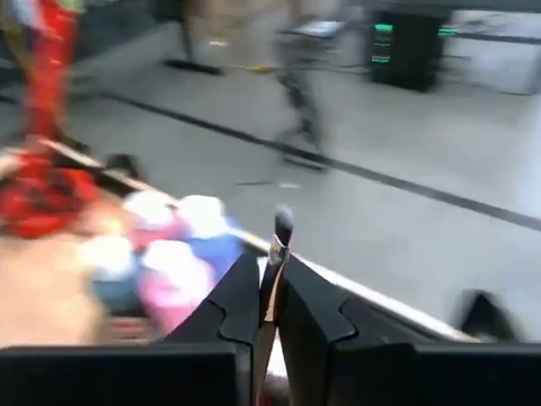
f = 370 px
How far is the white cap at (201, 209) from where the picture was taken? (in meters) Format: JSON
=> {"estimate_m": 0.289}
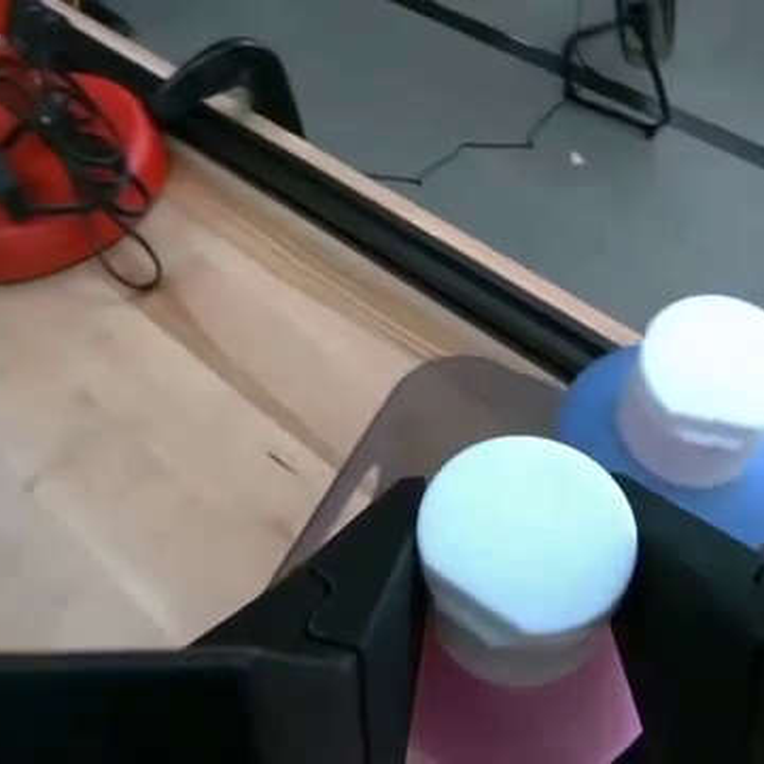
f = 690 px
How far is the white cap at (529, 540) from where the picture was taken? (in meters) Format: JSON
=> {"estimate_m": 0.084}
